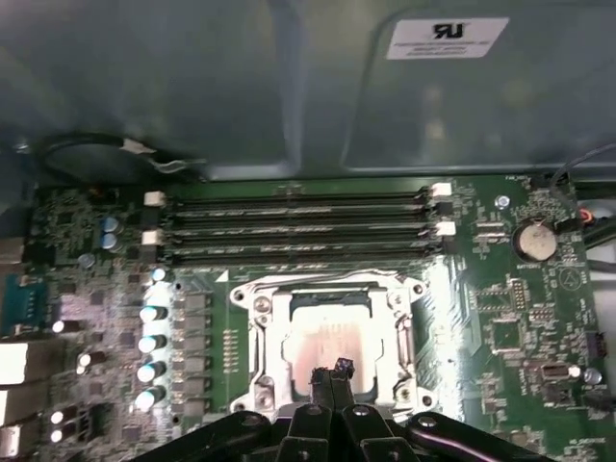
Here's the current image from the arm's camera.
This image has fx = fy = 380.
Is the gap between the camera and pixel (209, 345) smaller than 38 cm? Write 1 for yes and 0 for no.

1

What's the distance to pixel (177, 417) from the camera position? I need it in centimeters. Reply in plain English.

Measured from the camera, pixel (177, 417) is 19.1 cm away.

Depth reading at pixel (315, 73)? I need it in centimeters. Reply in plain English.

From where the picture was taken, pixel (315, 73) is about 12.3 cm away.

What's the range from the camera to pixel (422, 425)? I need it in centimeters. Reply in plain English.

The scene depth at pixel (422, 425) is 10.7 cm.

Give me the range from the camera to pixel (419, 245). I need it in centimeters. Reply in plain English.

Judging by eye, pixel (419, 245) is 20.5 cm from the camera.

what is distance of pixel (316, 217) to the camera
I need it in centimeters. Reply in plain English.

Relative to the camera, pixel (316, 217) sits at a depth of 20.9 cm.

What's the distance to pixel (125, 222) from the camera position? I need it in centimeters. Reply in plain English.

The camera's distance to pixel (125, 222) comes out to 20.9 cm.

